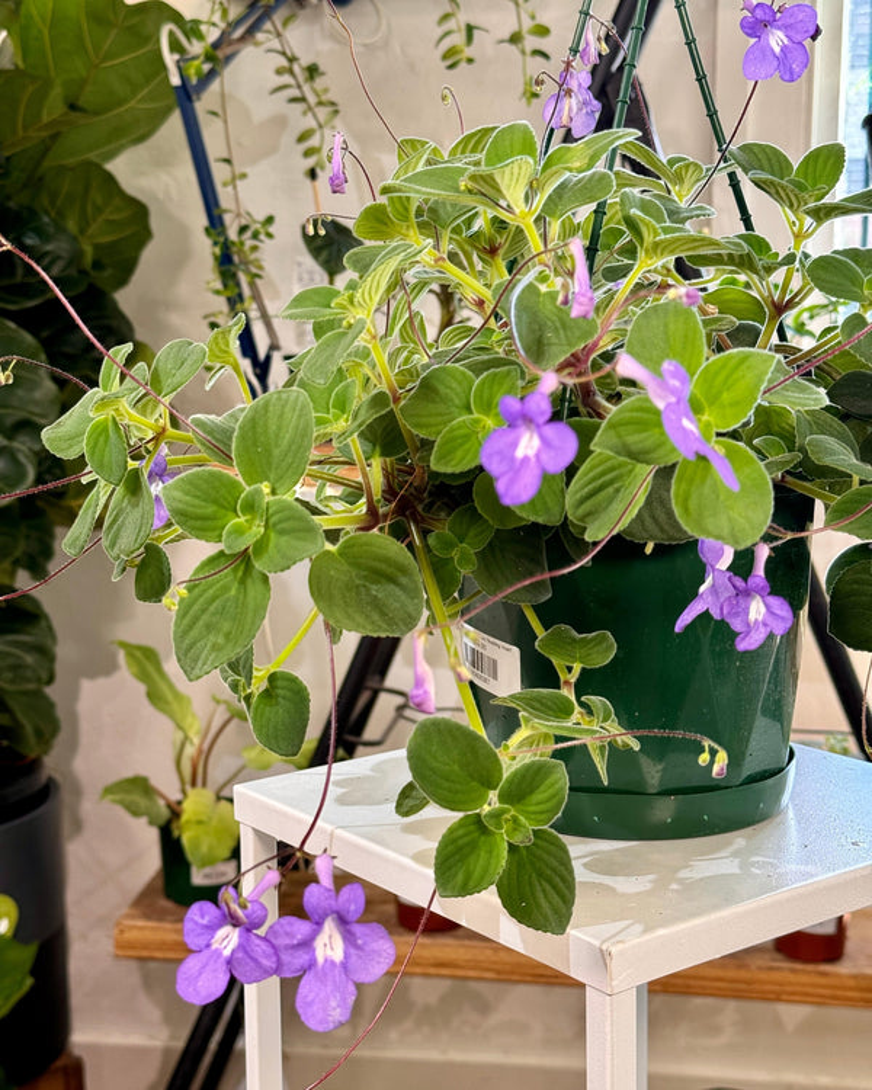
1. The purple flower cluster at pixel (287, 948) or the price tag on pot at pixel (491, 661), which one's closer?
The closer one is the purple flower cluster.
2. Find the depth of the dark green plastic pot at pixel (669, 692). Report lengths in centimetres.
It's roughly 84.8 cm from the lens.
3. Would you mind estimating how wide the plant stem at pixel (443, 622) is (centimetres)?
0.6 cm or so.
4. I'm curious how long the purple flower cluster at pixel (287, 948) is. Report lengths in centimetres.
About 8.5 cm, I think.
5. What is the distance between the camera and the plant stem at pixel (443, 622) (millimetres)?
Maybe 801 mm.
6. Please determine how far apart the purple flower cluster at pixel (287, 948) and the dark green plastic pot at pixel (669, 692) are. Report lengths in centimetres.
Approximately 24.5 cm.
